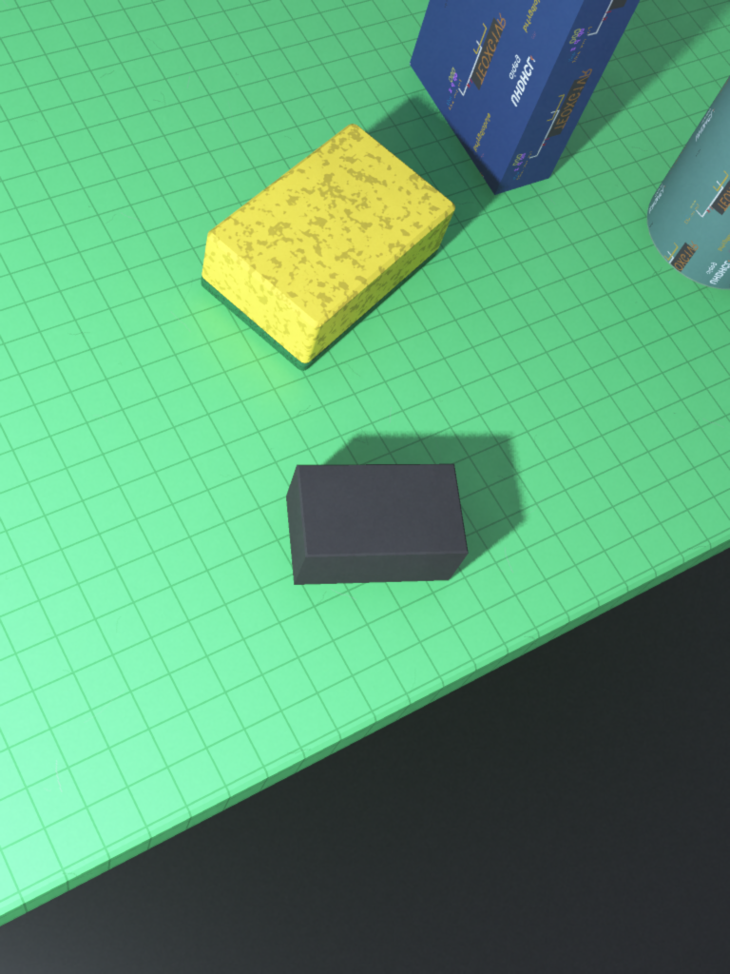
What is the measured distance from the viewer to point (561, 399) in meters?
0.593

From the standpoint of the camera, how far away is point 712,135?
581 millimetres

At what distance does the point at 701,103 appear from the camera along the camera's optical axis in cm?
70.4

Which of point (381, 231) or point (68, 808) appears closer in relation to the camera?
point (68, 808)

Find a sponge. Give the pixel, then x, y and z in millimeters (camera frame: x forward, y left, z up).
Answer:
(325, 244), at (555, 18, 110)

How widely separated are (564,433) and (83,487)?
0.227 meters

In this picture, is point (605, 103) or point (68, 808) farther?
point (605, 103)

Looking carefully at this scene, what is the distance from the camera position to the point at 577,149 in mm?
668

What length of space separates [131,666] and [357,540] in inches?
4.12

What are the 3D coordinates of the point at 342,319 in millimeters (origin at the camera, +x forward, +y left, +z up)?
(558, 10, 77)

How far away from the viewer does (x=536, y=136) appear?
0.608m

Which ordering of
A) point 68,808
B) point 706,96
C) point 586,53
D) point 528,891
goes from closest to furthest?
1. point 68,808
2. point 586,53
3. point 706,96
4. point 528,891

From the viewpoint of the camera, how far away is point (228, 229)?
1.796 feet

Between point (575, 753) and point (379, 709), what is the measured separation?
76.8 cm

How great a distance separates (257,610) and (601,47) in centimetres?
30.4

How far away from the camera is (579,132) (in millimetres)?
674

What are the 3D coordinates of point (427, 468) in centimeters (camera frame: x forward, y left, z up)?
(52.3, -2.7, 0.8)

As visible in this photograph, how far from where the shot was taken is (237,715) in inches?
19.38
